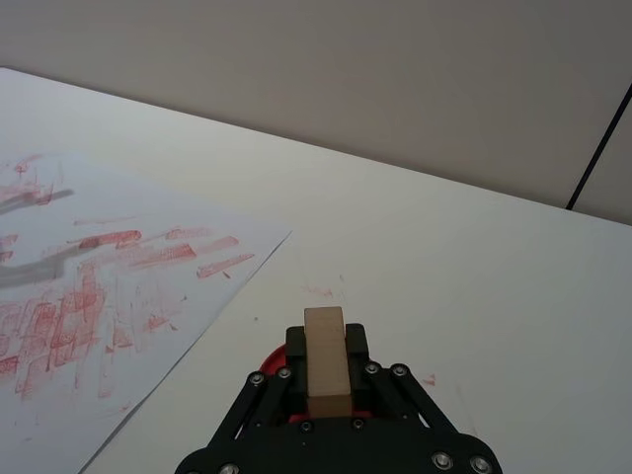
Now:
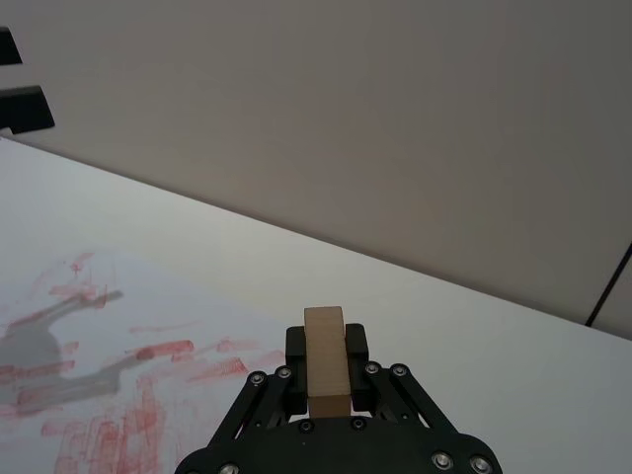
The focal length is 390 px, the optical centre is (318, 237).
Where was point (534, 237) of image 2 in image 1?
[512, 113]
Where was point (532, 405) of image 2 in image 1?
[498, 279]
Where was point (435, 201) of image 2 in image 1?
[405, 81]
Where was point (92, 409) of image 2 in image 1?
[29, 292]
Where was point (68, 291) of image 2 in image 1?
[11, 191]
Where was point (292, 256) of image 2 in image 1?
[255, 153]
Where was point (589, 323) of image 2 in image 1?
[570, 206]
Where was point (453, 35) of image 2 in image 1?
out of view
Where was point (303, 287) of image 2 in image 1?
[264, 180]
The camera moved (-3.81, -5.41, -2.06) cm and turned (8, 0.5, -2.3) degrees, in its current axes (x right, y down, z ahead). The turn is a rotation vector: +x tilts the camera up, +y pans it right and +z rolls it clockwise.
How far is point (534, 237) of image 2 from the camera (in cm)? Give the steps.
Same point in image 1: (512, 113)
Lens distortion: small
Without the rotation = (512, 113) rotated by (-8, -0.5, 2.3) degrees = (505, 179)
Disparity in y = 179 - 237 = -58 px
Pixels from centre = 179 - 237 = -58 px
Depth = (focal length * move down - pixels from centre * move ahead) / disparity = (390 * (-5.41) - (-58) * (-2.06)) / (-58) = (-2109.9 - 119.48) / (-58) = -2229.38 / (-58) = 38.4 cm
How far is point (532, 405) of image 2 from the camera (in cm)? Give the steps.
Same point in image 1: (498, 279)
Lens distortion: small
Without the rotation = (498, 279) rotated by (-8, -0.5, 2.3) degrees = (496, 342)
Disparity in y = 342 - 405 = -63 px
Pixels from centre = 342 - 237 = 105 px
Depth = (focal length * move down - pixels from centre * move ahead) / disparity = (390 * (-5.41) - 105 * (-2.06)) / (-63) = (-2109.9 - (-216.3)) / (-63) = -1893.6 / (-63) = 30.1 cm
